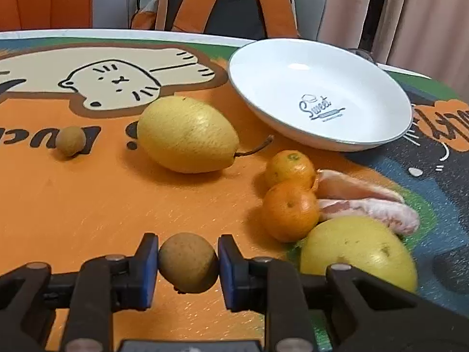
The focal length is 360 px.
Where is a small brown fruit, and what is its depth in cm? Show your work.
Position in the image: (189, 268)
Edges: (188, 232), (188, 293)
Span in pixels = 293 − 232 = 61 px
Real span ≈ 2.5 cm
Depth = focal length × real span ÷ span in pixels = 360 × 2.5 ÷ 61 = 14.8 cm
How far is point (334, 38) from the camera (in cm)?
154.7
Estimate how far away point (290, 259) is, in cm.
24.7
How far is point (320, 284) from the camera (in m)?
0.097
